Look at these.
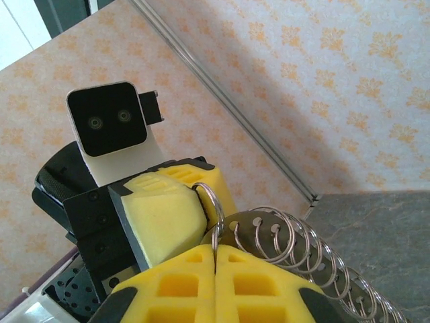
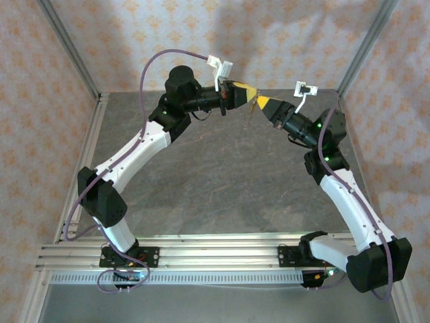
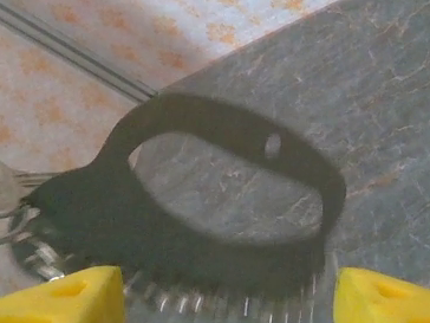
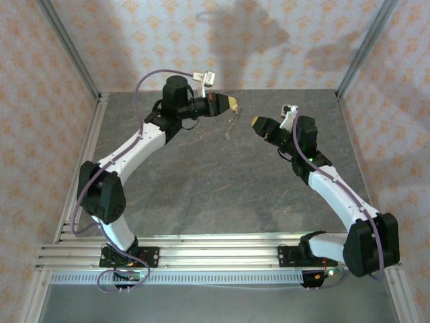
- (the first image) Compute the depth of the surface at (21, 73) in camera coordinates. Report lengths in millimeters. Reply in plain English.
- Somewhere near 713 millimeters.
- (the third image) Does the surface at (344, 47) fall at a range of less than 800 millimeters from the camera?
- Yes.
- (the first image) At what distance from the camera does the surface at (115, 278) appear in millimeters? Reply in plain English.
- Maybe 160 millimeters.
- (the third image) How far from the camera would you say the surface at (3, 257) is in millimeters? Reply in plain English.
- 763 millimeters or so.
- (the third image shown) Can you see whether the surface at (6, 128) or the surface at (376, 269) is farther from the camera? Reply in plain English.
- That's the surface at (6, 128).
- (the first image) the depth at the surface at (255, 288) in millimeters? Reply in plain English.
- I'd estimate 73 millimeters.
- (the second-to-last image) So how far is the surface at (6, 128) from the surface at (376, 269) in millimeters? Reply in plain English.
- It's about 649 millimeters.
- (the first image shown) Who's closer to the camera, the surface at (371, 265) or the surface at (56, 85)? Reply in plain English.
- The surface at (371, 265) is in front.
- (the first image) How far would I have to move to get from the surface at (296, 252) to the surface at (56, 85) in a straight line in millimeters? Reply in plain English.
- The distance is about 839 millimeters.
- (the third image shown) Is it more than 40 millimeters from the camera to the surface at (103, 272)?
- Yes.
